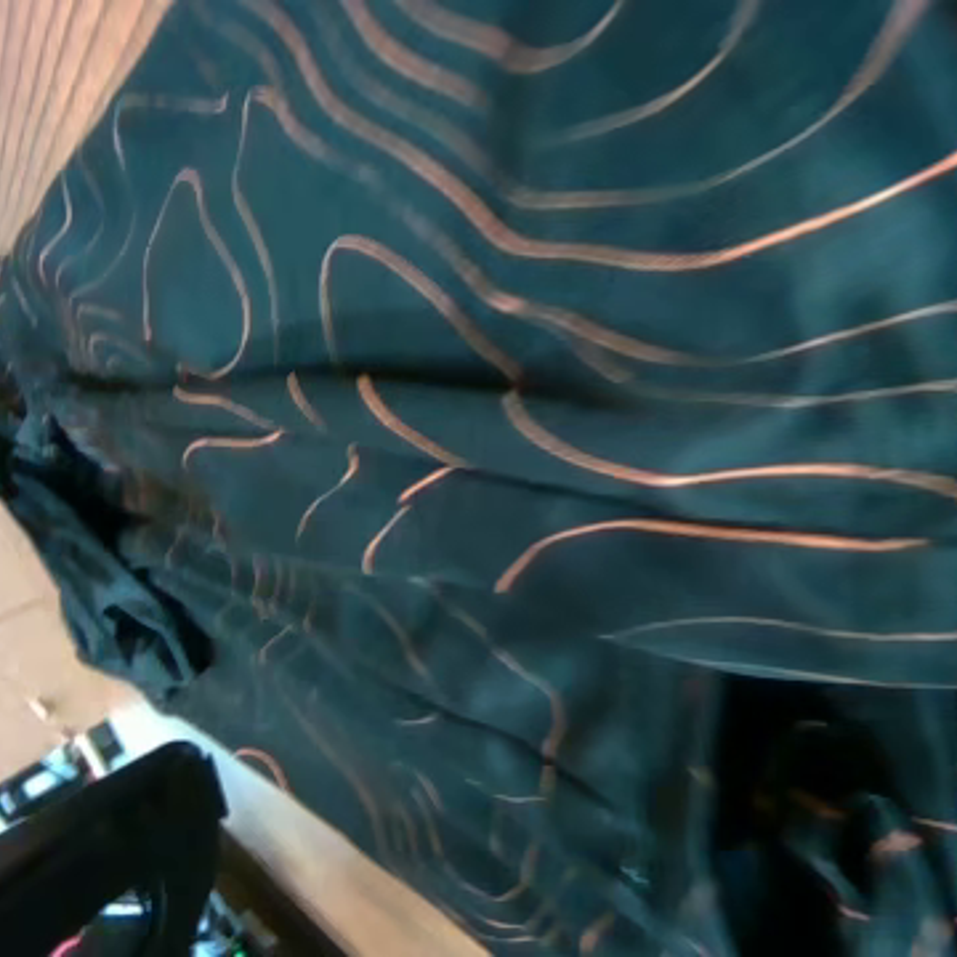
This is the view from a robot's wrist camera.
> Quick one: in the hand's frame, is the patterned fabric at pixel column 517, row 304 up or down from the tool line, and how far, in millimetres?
Up by 42 mm.
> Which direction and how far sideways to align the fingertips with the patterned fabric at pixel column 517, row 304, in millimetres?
Left by 13 mm.
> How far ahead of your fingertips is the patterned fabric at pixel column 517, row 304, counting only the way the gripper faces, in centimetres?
5.1 cm.
